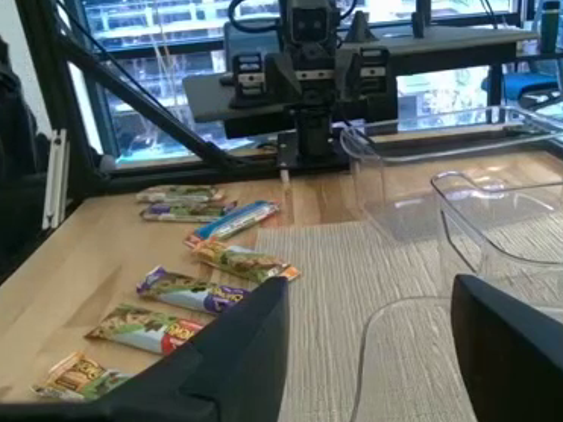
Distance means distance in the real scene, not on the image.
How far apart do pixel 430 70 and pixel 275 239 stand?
669mm

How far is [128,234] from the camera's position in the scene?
63.2 cm

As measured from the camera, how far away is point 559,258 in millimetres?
458

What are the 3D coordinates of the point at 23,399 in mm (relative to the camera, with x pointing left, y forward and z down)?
(188, 376, 139)

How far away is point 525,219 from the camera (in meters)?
0.533

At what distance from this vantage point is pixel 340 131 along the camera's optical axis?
81.0cm

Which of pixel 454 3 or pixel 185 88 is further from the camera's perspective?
pixel 454 3

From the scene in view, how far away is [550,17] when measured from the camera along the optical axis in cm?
214.4

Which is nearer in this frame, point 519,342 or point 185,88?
point 519,342

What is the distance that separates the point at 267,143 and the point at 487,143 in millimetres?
387

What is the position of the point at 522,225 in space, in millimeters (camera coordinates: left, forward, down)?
(-269, 526, 16)

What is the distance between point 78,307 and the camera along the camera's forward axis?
48.7 cm

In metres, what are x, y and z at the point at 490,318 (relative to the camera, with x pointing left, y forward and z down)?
(-0.035, 0.080, 0.018)

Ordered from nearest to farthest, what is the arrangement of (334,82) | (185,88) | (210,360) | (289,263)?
(210,360), (289,263), (334,82), (185,88)

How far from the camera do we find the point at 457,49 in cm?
104.0

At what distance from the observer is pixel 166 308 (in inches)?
18.30

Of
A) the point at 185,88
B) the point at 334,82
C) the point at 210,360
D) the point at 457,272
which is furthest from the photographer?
the point at 185,88

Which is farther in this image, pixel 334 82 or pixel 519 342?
pixel 334 82

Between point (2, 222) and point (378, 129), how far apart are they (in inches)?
24.77

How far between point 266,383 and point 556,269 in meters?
0.445

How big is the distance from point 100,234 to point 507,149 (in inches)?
24.34

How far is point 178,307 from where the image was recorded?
0.460 m

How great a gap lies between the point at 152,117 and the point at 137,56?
3.003 metres
